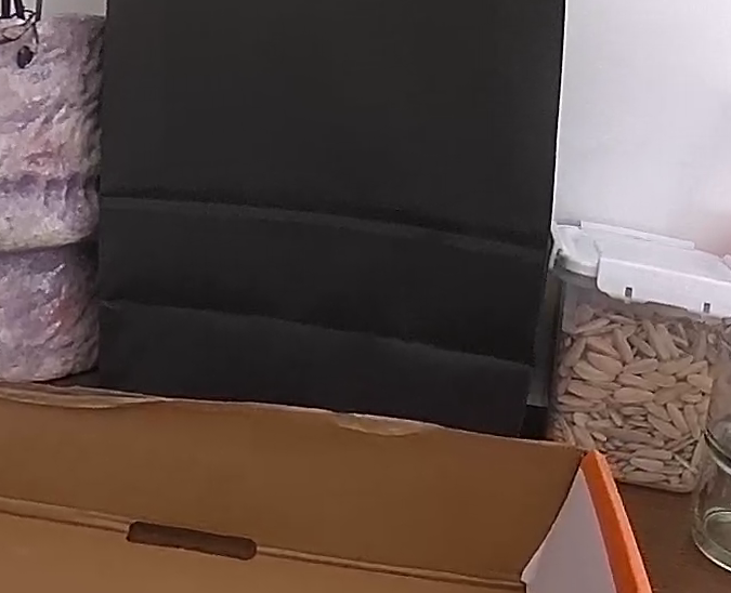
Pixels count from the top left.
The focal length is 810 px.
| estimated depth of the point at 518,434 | 42.2 cm |
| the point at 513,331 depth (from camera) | 41.2 cm |
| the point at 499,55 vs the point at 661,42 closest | The point at 499,55 |
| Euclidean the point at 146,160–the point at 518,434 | 25.1 cm |
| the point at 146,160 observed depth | 43.8 cm |
